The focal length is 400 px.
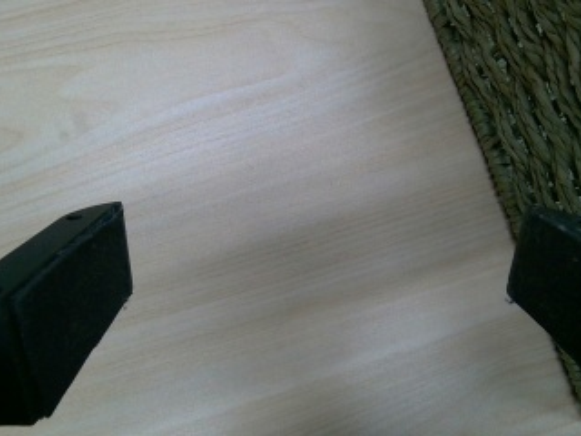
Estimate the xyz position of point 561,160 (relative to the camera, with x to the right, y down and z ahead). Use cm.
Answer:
(9.1, -1.9, 13.0)

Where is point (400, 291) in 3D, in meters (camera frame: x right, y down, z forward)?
(0.044, 0.030, 0.158)

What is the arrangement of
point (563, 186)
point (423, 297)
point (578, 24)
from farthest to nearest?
point (423, 297), point (563, 186), point (578, 24)

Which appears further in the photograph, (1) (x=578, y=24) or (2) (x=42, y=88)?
(2) (x=42, y=88)

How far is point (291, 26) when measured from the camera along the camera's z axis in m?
0.17

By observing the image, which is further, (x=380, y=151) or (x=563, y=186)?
(x=380, y=151)

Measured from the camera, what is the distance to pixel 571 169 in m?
0.13

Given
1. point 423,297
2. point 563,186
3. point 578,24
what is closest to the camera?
point 578,24

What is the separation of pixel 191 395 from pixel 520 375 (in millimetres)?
129

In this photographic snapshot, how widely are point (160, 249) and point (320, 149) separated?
77 millimetres

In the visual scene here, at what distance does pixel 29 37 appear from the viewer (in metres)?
0.17

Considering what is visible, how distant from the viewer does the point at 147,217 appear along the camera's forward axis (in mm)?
159

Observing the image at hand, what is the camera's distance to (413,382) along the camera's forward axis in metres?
0.15

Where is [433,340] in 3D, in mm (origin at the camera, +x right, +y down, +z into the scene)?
(57, 49, 156)

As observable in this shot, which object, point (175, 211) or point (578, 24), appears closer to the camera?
point (578, 24)

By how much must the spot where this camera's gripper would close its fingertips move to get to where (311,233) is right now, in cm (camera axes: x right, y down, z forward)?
(-0.2, 0.4, 4.9)

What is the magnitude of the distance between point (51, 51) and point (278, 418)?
17.8cm

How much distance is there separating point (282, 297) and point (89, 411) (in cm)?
8.4

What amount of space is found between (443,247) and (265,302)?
76mm

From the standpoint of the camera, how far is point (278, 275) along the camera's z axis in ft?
0.52

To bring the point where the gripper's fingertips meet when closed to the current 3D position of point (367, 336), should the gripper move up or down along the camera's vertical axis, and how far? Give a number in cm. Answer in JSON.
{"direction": "down", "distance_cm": 4.5}

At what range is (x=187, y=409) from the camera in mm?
149

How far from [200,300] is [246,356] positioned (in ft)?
0.09

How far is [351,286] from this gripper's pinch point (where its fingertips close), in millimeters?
54

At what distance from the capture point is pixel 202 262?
15.7 cm

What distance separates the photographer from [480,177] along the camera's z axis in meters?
0.17

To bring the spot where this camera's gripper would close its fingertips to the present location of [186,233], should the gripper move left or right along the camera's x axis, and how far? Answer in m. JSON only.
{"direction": "left", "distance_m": 0.052}
